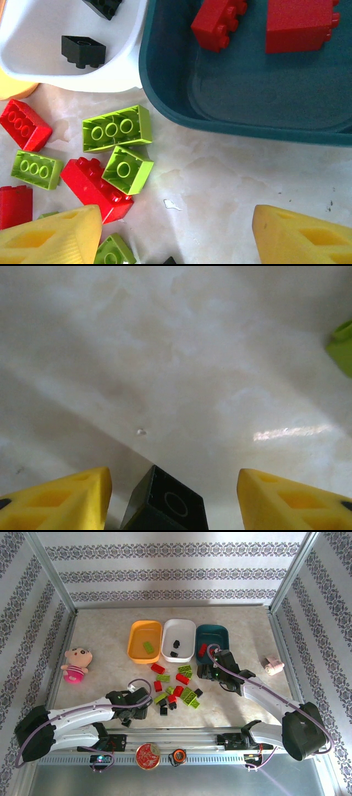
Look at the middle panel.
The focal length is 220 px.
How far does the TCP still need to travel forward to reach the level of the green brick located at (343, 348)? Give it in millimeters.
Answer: 19
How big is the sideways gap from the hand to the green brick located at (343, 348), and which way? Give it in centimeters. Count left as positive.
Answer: -7
